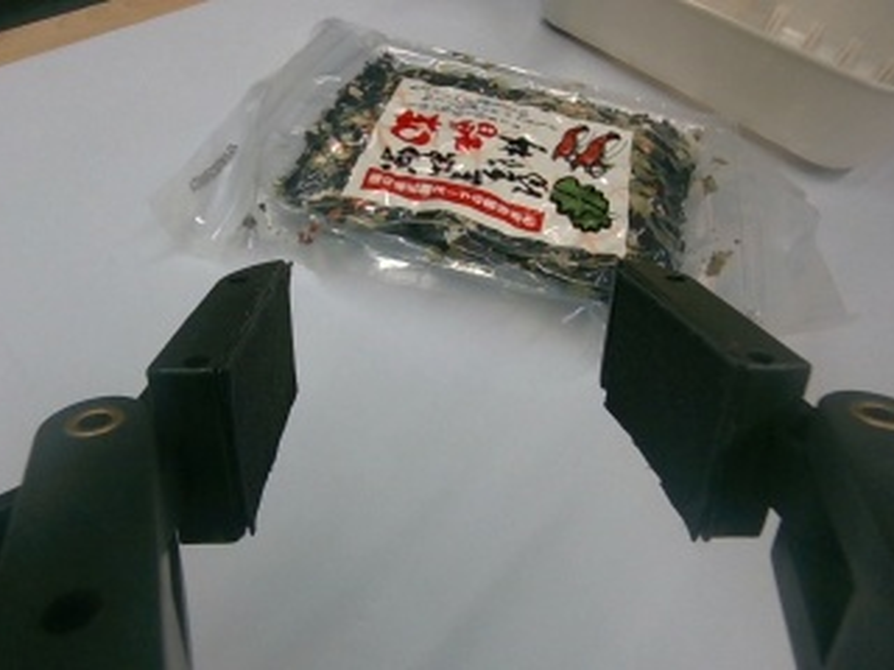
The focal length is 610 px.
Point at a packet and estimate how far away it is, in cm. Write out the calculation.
Position in the image: (414, 152)
Edge pixels: (226, 122), (761, 226)
Span in pixels = sqrt((761 - 226)^2 + (226 - 122)^2) = 545 px
Physical span ≈ 25.2 cm
Distance = focal length * physical span / span in pixels = 610 * 25.2 / 545 = 28.2 cm
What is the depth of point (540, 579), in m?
0.179
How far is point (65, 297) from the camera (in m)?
0.227
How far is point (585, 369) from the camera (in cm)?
22.6
